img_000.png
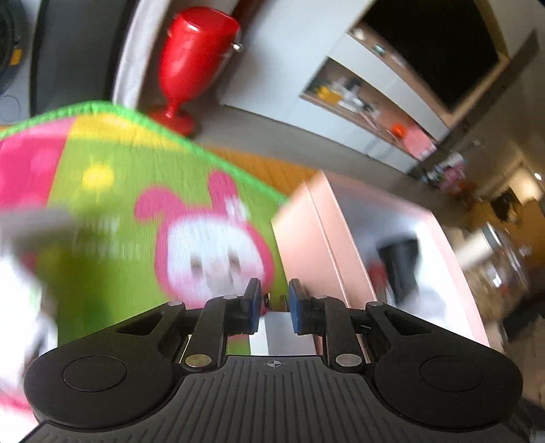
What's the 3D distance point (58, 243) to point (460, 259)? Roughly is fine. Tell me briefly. Point (58, 243) and point (460, 259) are 0.74 m apart.
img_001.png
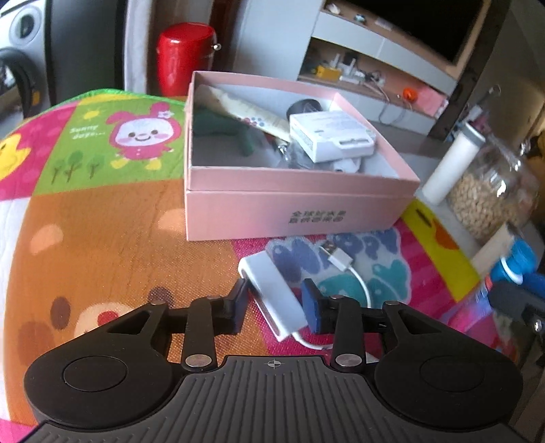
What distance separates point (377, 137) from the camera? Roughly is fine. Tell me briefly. The image puts point (377, 137) at a depth of 0.25 m.
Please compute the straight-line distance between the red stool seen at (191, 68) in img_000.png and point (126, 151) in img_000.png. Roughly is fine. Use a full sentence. The real-world distance between the red stool seen at (191, 68) in img_000.png and point (126, 151) in img_000.png is approximately 0.78 m.
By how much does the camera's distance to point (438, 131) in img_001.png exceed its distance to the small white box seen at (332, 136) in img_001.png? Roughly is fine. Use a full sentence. The camera's distance to point (438, 131) in img_001.png is greater than its distance to the small white box seen at (332, 136) in img_001.png by 2.15 m.
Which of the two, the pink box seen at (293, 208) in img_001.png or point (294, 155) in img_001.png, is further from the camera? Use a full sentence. Between point (294, 155) in img_001.png and the pink box seen at (293, 208) in img_001.png, the one that lies farther from the camera is point (294, 155) in img_001.png.
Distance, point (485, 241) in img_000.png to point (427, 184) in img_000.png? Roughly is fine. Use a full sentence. A string stretched from point (485, 241) in img_000.png to point (427, 184) in img_000.png would measure 3.11 m.
